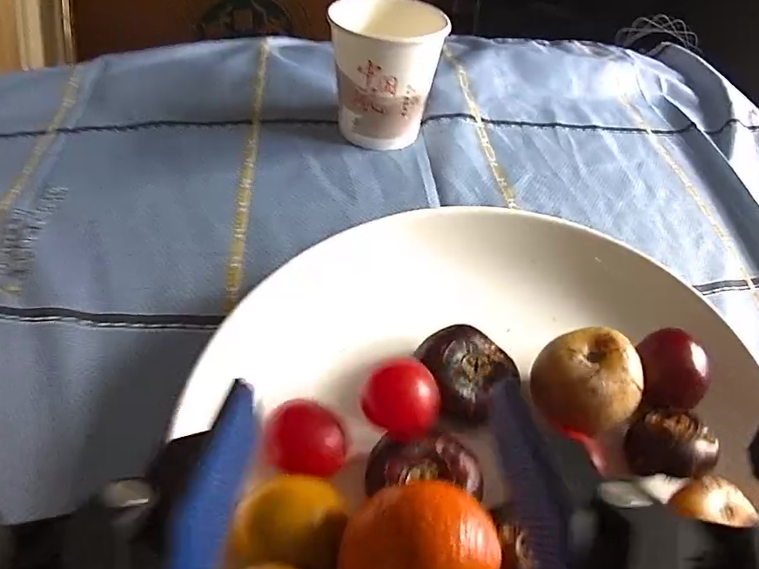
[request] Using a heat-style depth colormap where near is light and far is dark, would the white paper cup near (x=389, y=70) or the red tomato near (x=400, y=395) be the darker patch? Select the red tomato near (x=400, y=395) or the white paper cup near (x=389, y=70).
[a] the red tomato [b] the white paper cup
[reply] b
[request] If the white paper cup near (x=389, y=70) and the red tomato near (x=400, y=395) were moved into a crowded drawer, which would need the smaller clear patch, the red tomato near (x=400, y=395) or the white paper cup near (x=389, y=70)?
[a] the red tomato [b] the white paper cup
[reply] a
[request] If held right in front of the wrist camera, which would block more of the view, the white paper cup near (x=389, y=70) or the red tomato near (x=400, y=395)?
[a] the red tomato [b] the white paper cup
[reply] b
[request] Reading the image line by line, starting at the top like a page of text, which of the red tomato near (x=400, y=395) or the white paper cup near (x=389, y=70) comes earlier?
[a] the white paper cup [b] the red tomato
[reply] a
